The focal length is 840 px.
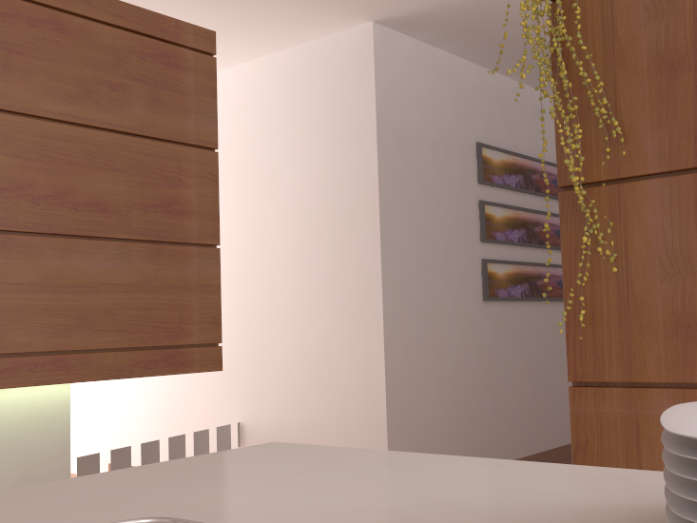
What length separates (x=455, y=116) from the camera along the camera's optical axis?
4.86 metres

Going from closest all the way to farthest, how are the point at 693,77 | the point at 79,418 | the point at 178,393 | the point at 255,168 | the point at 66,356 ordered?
the point at 693,77 < the point at 66,356 < the point at 255,168 < the point at 178,393 < the point at 79,418

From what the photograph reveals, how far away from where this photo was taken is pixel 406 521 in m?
0.56

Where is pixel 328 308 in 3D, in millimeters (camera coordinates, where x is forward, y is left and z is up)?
(4457, 103, -248)

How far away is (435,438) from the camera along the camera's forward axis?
447 centimetres

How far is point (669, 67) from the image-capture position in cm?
157

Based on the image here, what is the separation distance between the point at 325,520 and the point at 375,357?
3.67m

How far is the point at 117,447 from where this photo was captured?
564 centimetres

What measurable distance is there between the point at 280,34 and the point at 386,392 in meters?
1.96

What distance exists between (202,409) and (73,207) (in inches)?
108

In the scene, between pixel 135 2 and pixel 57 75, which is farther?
pixel 135 2

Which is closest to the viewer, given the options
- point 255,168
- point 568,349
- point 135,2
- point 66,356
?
point 568,349

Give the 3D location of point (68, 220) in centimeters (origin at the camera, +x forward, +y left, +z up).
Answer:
(255, 82, 12)

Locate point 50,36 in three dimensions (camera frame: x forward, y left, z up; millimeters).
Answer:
(2548, 876, 664)

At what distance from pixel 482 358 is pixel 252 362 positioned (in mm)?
1324

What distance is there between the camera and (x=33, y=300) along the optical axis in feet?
8.02

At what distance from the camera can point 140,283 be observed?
2716 millimetres

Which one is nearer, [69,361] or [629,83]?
[629,83]

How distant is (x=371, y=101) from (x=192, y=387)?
6.83 ft

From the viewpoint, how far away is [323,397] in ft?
14.6

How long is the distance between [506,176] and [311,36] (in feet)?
5.01

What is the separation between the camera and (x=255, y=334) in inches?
190

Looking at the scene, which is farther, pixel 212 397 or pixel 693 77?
pixel 212 397
